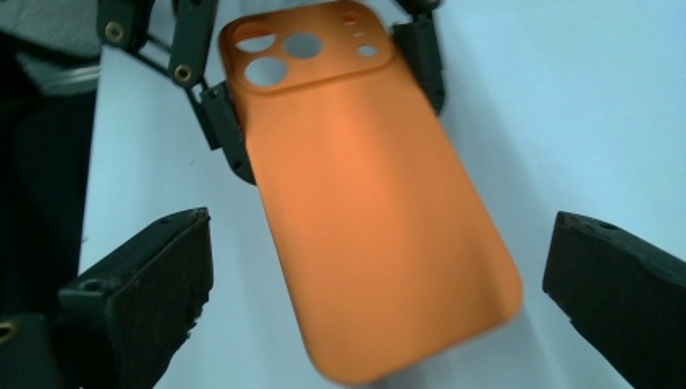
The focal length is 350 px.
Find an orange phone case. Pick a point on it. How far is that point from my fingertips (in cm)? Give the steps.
Where the fingertips would meet: pixel (371, 215), depth: about 11.2 cm
Orange phone case: pixel (403, 282), depth: about 11.1 cm
Ahead = object depth - fingertip depth = 11.1 - 11.2 = -0.1 cm
Right of the fingertips: about 1.0 cm
Down from the fingertips: about 2.1 cm
Distance = sqrt(ahead^2 + right^2 + down^2) = sqrt((-0.1)^2 + 1.0^2 + 2.1^2) = 2.3 cm
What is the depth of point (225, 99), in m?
0.130
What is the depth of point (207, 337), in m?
0.162
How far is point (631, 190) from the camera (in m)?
0.192
